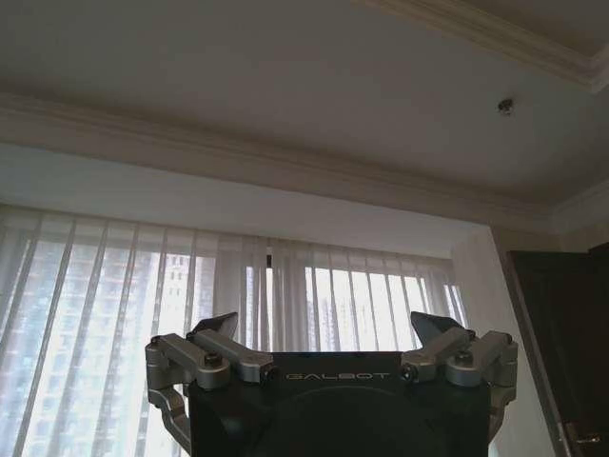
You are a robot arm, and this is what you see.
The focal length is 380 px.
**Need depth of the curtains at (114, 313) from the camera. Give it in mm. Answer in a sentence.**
Seen from the camera, the curtains at (114, 313) lies at a depth of 2270 mm.

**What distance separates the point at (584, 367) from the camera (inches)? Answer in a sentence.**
From where the picture was taken, the point at (584, 367) is about 83.4 in away.

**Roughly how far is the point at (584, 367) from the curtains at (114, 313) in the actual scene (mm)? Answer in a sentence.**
A straight line from the point at (584, 367) to the curtains at (114, 313) would be 2769 mm long.

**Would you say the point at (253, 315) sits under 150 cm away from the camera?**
no

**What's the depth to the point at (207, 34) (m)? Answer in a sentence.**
The z-distance from the camera to the point at (207, 34) is 1.448 m.

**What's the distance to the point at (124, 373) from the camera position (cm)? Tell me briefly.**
The depth of the point at (124, 373) is 215.8 cm.

